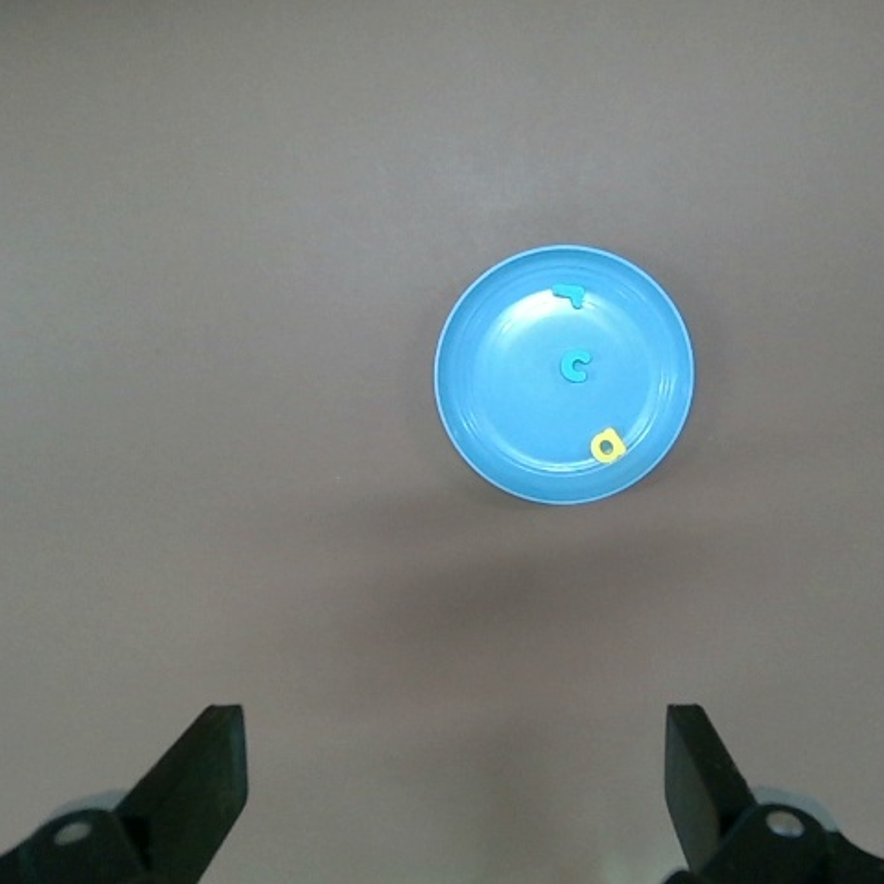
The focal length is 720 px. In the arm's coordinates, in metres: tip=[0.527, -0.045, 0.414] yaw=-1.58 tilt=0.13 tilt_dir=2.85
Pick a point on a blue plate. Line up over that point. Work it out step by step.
Blue plate: pixel (479, 424)
Where the gripper would land: (508, 418)
Offset right in the image ≈ -0.022 m
Offset up in the image ≈ -0.003 m
Image right, in the arm's axes = (cos(yaw), sin(yaw)) = (cos(-1.58), sin(-1.58)) = (-0.009, -1.000)
Image up, in the arm's axes = (-sin(yaw), cos(yaw)) = (1.000, -0.009)
Move = offset right × image right + offset up × image up = -0.022 × (-0.009, -1.000) + (-0.003) × (1.000, -0.009) = (-0.003, 0.022) m
Goal = tip + move = (0.527, -0.045) + (-0.003, 0.022) = (0.524, -0.023) m
Distance to move = √((-0.003)² + 0.022²) = 0.022 m
Lined up before moving (within 0.02 m)? 0.022 ≥ 0.02, so no
